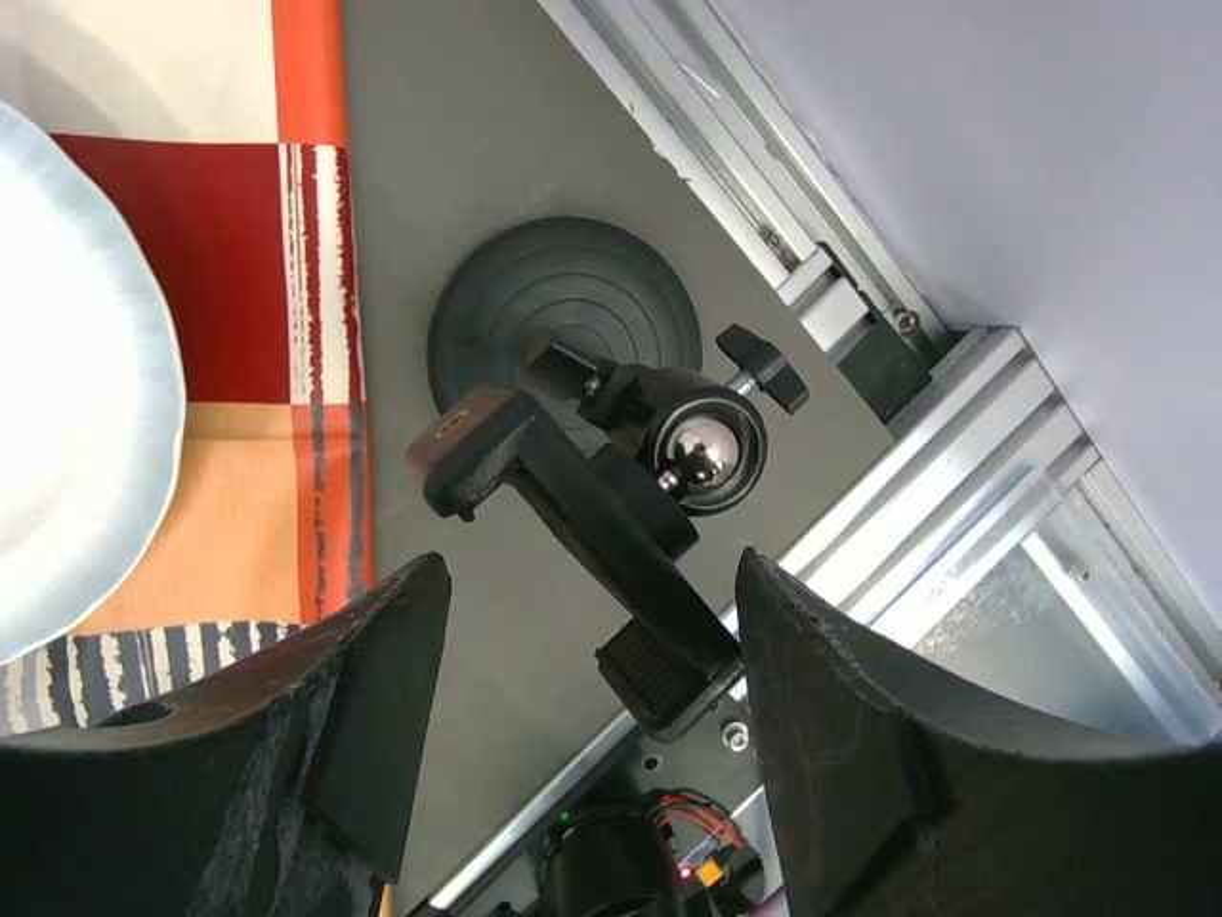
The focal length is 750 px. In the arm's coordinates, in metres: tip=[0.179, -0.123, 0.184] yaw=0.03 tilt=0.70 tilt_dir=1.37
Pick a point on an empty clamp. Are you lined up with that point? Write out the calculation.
Empty clamp: pixel (575, 507)
Going straight down, the gripper lands at: (592, 566)
Error right in the image: about -0.006 m
Error up in the image: about 0.016 m
Image right, in the arm's axes = (cos(yaw), sin(yaw)) = (cos(0.03), sin(0.03)) = (1.000, 0.030)
Image up, in the arm's axes = (-sin(yaw), cos(yaw)) = (-0.030, 1.000)
Move = error right * image right + error up * image up = -0.006 * (1.000, 0.030) + 0.016 * (-0.030, 1.000) = (-0.006, 0.016) m
New position = tip + move = (0.179, -0.123) + (-0.006, 0.016) = (0.173, -0.107) m
Length of the move = sqrt((-0.006)^2 + 0.016^2) = 0.017 m
Lined up (within 0.02 m)? 0.017 < 0.02, so yes
